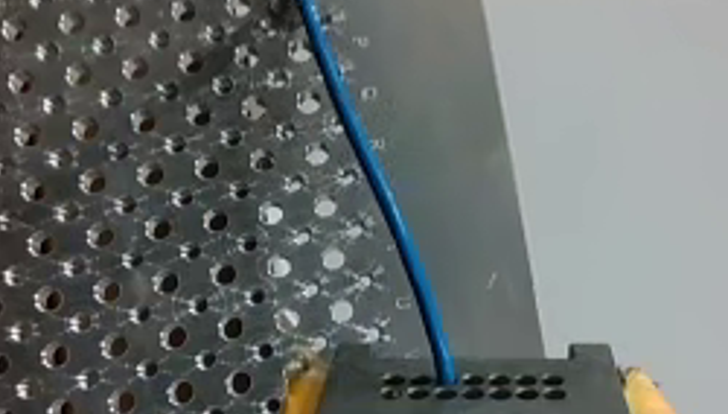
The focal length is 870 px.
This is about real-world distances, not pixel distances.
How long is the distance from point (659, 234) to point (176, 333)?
18.7cm

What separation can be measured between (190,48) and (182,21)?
11 mm

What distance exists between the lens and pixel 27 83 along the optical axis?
0.340 metres

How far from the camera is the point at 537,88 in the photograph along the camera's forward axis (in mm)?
346

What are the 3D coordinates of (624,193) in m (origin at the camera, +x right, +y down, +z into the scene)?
(0.102, -0.006, 0.339)

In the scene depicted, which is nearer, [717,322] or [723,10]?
[717,322]

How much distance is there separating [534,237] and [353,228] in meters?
0.070

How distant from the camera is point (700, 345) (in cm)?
32.8

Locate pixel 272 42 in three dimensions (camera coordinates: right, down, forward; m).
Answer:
(-0.034, -0.061, 0.341)

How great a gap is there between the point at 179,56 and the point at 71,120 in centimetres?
4.5

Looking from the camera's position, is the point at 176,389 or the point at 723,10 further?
the point at 723,10

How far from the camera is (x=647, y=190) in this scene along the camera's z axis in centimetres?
33.9

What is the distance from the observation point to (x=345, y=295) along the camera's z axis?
0.321 meters

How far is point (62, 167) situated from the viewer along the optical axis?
13.00 inches

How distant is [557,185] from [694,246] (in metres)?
0.060

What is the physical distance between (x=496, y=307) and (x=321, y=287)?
0.213 ft

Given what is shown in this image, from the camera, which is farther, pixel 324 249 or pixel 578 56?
pixel 578 56

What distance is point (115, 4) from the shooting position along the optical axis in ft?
1.125

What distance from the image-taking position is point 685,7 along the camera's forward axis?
355 mm

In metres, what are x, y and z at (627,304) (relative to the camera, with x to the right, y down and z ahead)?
(0.102, 0.037, 0.330)

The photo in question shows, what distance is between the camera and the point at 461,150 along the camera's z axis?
33.4 cm
